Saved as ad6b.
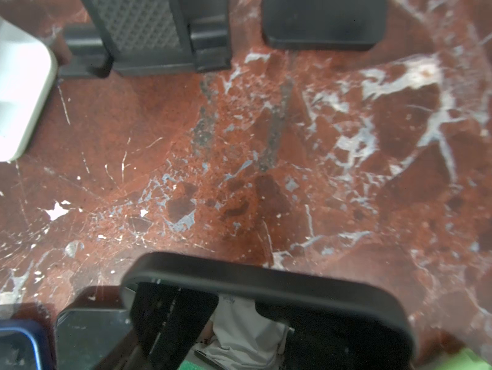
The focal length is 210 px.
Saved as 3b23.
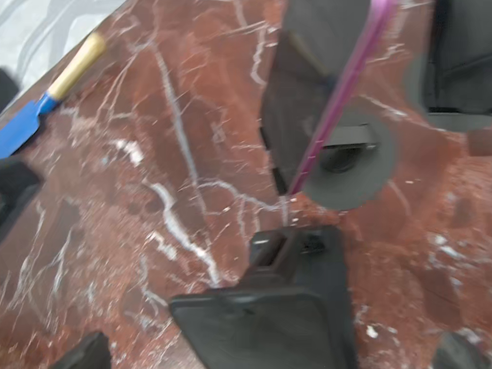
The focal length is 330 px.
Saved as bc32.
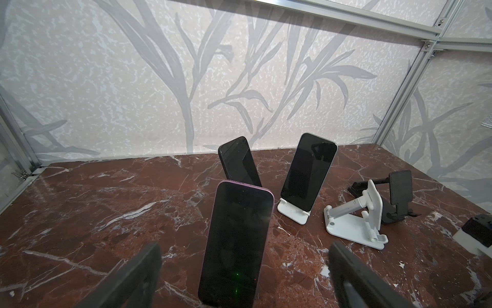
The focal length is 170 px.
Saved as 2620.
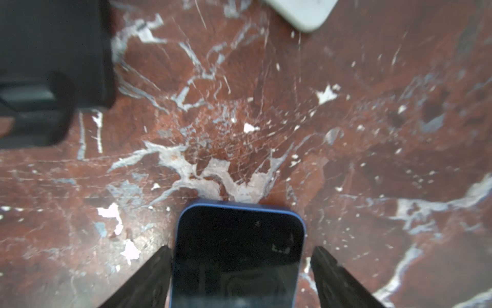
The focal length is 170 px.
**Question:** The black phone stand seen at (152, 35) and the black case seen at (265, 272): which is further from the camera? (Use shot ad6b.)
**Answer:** black phone stand

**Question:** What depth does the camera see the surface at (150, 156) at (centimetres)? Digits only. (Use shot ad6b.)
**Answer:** 12.8

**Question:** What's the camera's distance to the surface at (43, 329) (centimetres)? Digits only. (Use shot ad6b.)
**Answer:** 13.2

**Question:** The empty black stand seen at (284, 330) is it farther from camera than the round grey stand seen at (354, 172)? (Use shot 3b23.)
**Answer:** Nope.

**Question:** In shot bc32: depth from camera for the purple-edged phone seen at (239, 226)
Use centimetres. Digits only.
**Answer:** 20.6

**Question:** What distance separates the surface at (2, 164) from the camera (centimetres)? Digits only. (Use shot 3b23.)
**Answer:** 13.4

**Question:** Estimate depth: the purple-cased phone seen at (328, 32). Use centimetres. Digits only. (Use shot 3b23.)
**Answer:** 13.9

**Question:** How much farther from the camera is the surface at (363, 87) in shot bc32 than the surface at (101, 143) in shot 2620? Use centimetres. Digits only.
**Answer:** 54.9

